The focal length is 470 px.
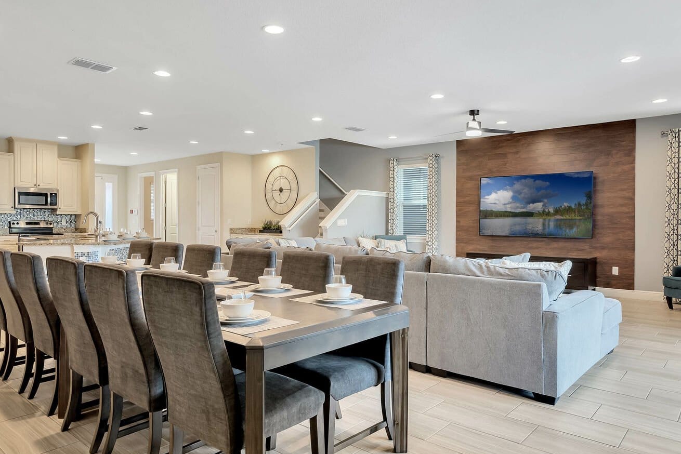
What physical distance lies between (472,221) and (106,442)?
708 centimetres

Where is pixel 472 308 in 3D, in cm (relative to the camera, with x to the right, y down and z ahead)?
(91, 56, 320)

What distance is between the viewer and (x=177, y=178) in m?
11.4

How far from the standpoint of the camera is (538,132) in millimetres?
7573

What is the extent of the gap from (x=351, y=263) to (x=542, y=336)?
130cm

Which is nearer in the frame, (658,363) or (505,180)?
(658,363)

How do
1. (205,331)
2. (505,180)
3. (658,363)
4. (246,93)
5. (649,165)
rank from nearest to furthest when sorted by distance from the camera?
(205,331)
(658,363)
(246,93)
(649,165)
(505,180)

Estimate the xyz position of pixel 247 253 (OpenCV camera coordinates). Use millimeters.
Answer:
(-670, 188, 3363)

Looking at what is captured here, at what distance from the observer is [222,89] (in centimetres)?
492

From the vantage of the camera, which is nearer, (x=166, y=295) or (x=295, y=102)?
(x=166, y=295)

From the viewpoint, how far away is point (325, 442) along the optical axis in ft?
7.16

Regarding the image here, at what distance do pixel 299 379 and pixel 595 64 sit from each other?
379 centimetres

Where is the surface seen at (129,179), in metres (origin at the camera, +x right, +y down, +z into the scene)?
(-5.74, -1.30, 12.70)

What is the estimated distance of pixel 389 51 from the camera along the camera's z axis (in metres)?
3.79

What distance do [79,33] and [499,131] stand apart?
4.76 metres

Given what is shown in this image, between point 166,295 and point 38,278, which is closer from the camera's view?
point 166,295

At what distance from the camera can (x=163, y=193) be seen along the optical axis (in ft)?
38.5

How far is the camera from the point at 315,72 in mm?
4345

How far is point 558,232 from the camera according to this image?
7.30m

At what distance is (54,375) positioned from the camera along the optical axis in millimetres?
3396

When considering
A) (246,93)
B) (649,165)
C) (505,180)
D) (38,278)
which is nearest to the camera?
(38,278)

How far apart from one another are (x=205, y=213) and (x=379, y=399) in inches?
307

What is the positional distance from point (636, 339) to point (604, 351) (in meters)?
1.03
